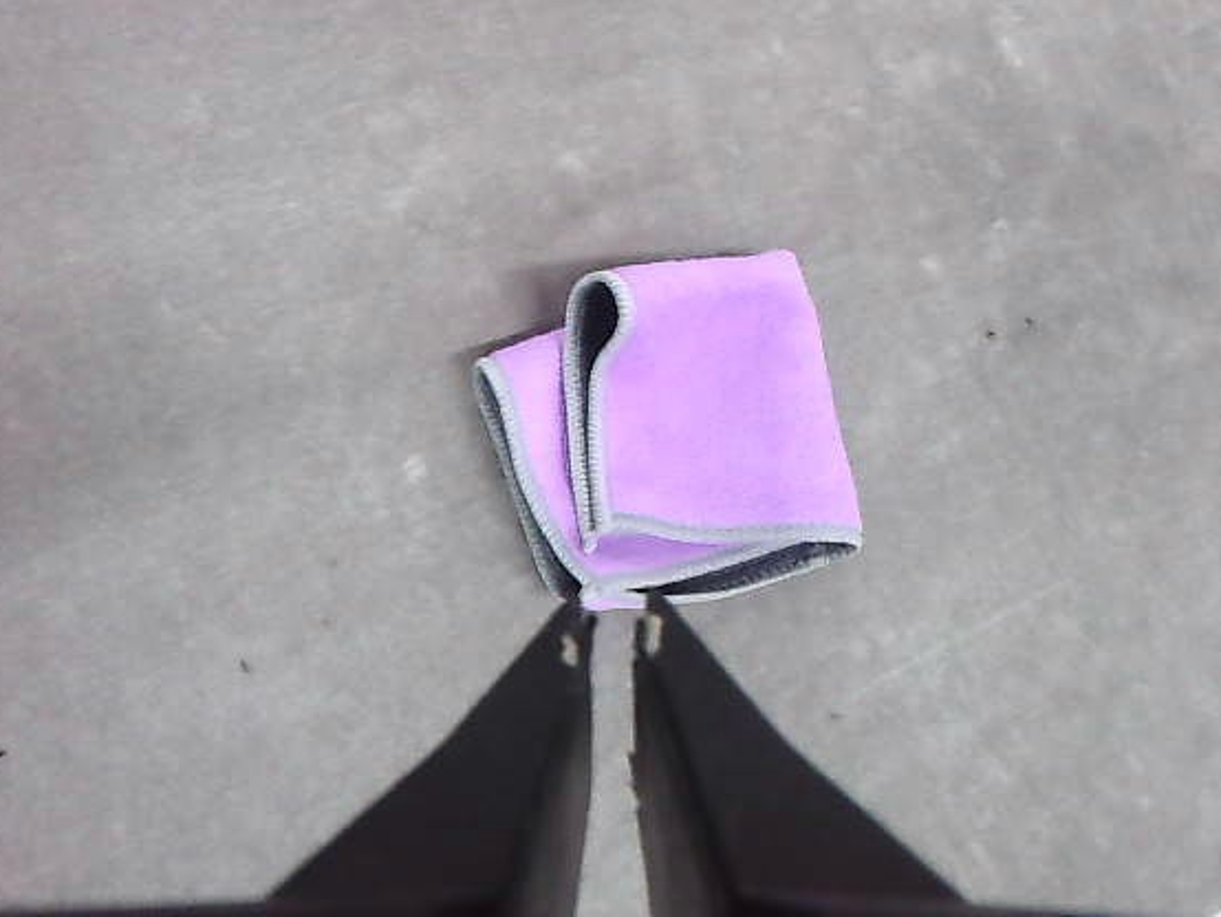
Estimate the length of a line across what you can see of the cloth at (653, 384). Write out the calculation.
Physical size: about 12.6 cm
Opposite edges: (628, 267), (699, 599)
Apparent size = sqrt((699 - 628)^2 + (599 - 267)^2) = 340 px
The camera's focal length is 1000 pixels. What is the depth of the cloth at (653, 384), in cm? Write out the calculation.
Distance = focal length * physical size / apparent size = 1000 * 12.6 / 340 = 37.1 cm
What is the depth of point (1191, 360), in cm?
49.8
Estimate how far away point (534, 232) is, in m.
0.408
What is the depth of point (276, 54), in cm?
39.3
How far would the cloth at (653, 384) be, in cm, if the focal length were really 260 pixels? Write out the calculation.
Distance = focal length * physical size / apparent size = 260 * 12.6 / 340 = 9.6 cm
